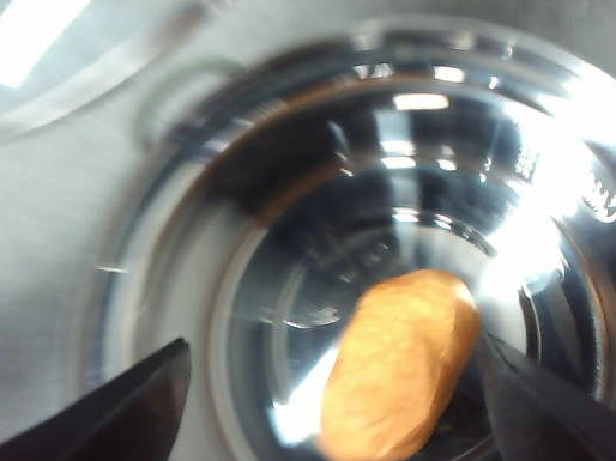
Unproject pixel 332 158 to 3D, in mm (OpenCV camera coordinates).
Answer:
(13, -37, 276)

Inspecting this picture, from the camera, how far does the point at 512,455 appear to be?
0.11m

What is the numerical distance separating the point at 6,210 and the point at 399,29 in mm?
324

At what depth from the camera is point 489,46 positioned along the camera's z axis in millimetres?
198

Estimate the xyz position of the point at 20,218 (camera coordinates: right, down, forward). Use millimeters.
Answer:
(-204, -9, 399)

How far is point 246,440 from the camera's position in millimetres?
268

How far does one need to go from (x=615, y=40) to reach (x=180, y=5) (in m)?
0.31

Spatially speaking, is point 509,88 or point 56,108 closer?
point 509,88

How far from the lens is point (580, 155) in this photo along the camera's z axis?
20.7 centimetres

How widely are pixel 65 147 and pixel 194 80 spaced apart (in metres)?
0.11

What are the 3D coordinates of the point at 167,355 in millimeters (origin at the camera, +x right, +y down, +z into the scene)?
(-29, 26, 116)

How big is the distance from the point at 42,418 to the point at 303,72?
0.27 meters

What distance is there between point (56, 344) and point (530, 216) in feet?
0.98

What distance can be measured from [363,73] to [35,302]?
0.28 m

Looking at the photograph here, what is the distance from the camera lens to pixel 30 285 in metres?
0.38

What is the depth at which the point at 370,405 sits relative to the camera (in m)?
0.21

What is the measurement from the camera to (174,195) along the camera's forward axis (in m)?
0.24

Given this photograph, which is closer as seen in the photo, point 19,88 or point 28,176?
point 28,176

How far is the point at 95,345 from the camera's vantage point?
0.21 metres

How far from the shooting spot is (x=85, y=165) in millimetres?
400

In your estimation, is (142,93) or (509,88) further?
(142,93)

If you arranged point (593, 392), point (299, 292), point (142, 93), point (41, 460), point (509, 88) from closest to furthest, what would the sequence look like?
1. point (41, 460)
2. point (509, 88)
3. point (593, 392)
4. point (299, 292)
5. point (142, 93)

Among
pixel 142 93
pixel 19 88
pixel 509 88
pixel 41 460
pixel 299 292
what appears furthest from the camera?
pixel 19 88
